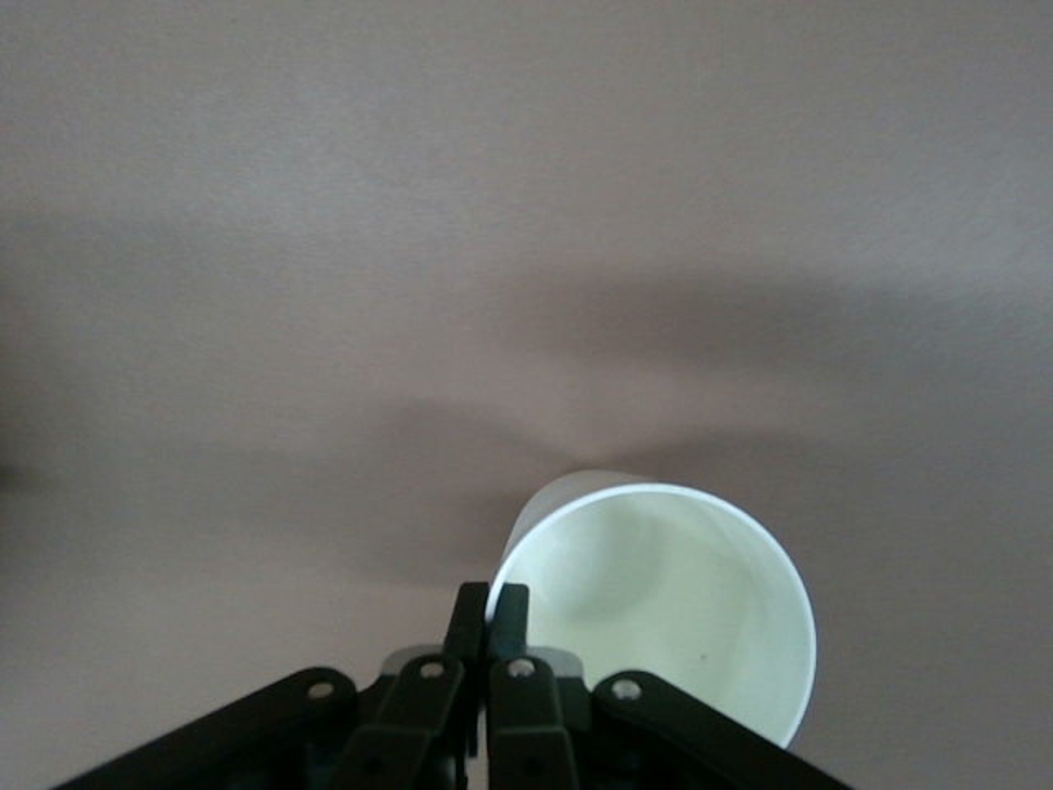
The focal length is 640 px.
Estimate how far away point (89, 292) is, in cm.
23.6
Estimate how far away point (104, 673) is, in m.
0.27
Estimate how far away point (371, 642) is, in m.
0.26
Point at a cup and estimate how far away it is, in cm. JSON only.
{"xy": [652, 576], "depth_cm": 22.1}
